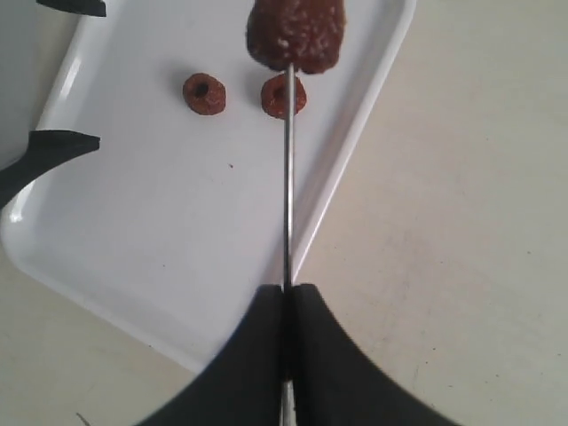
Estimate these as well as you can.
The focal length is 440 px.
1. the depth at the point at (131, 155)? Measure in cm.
Roughly 27.9 cm from the viewpoint.
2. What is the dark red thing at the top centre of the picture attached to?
A thin metal rod
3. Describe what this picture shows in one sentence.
A black gripper holds a thin metal rod with a dark red lump at its far end, above a white tray holding small reddish-brown pieces on a pale surface.
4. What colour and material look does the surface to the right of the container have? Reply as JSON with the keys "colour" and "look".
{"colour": "pale beige", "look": "smooth, like a tabletop"}
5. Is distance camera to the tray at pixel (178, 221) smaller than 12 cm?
nope
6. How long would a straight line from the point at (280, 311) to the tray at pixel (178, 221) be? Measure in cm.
I get 18.3 cm.
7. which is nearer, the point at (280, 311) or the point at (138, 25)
The point at (280, 311) is closer.
